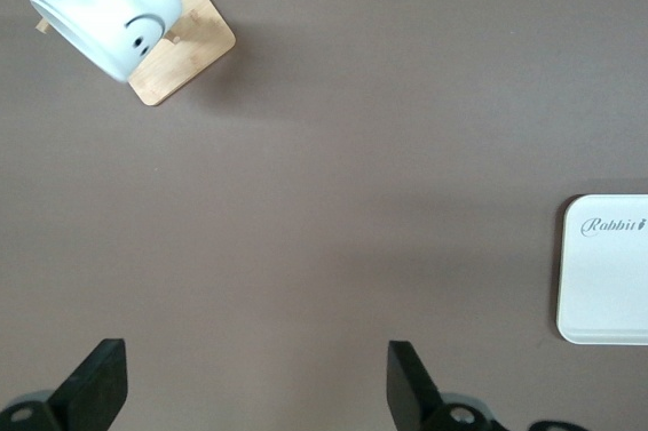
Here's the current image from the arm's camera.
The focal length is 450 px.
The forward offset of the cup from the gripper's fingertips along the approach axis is 18.4 cm.
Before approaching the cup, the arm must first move 11.8 cm left and 17.5 cm up.
